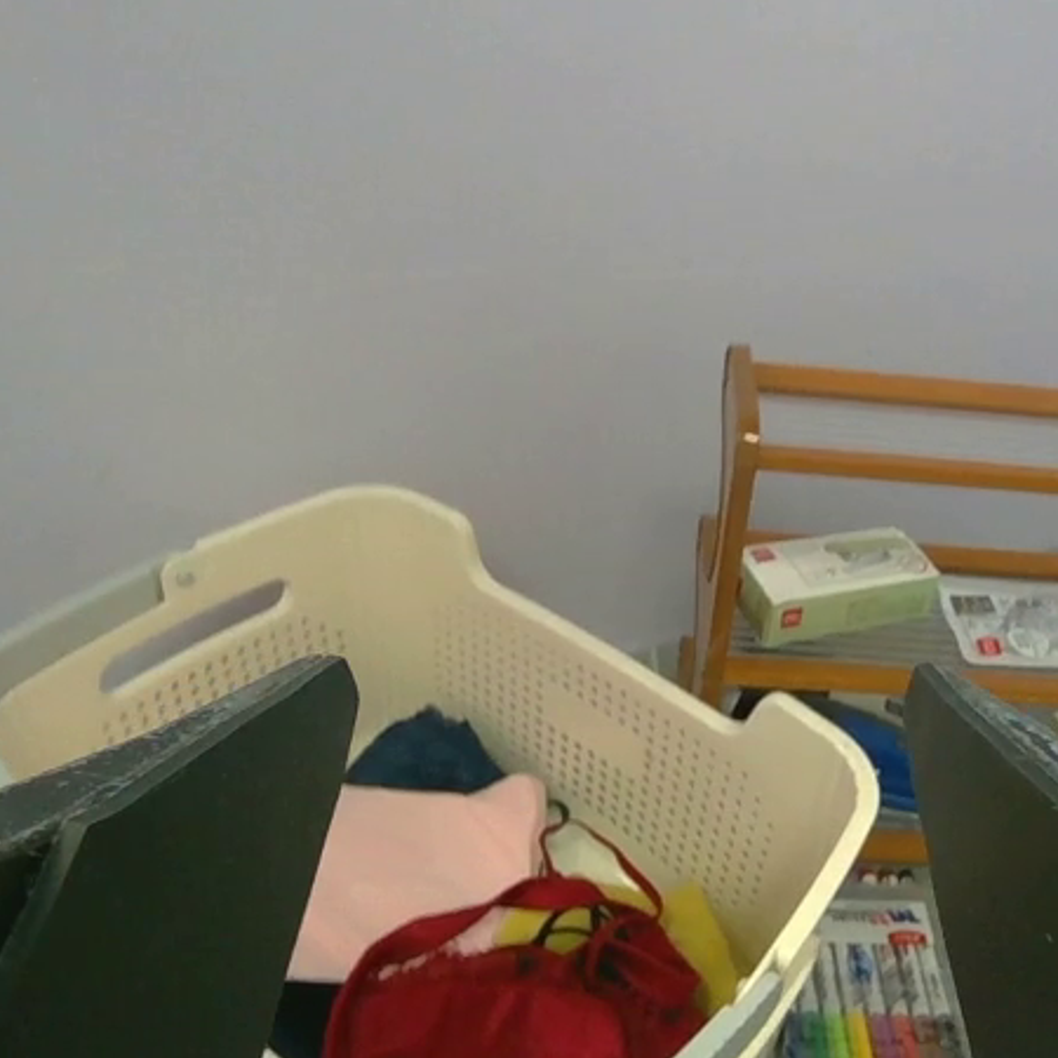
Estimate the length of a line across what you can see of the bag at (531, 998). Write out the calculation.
Physical size ~ 16.3 cm
Edges: (339, 998), (694, 998)
Apparent size = 694 - 339 = 355 px
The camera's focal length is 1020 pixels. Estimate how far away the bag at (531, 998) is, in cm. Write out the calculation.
Depth = focal length * physical size / apparent size = 1020 * 16.3 / 355 = 46.8 cm
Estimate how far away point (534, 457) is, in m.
0.690
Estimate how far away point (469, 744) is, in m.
0.634
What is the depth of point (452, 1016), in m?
0.448
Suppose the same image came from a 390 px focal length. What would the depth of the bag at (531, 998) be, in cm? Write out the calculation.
Depth = focal length * physical size / apparent size = 390 * 16.3 / 355 = 17.9 cm
